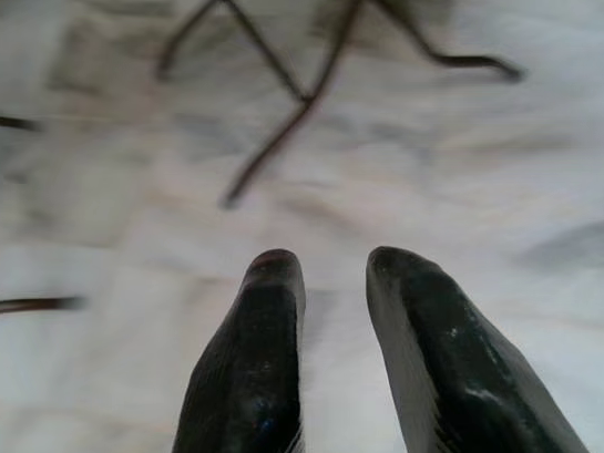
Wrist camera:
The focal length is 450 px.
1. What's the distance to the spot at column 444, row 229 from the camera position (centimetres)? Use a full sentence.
The z-distance from the camera to the spot at column 444, row 229 is 84.2 centimetres.
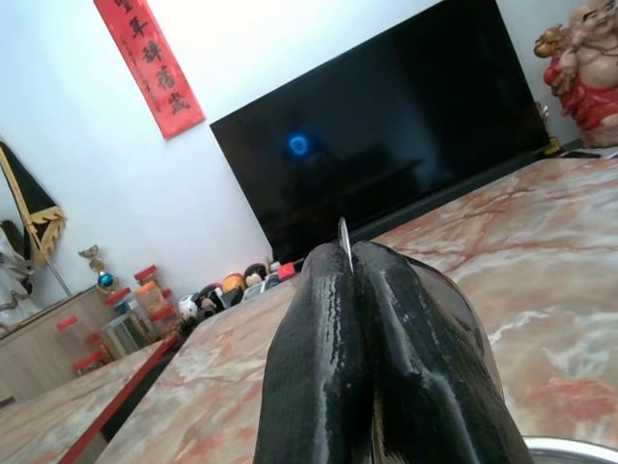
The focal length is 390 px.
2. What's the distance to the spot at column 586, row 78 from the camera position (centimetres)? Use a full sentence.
The z-distance from the camera to the spot at column 586, row 78 is 124.2 centimetres.
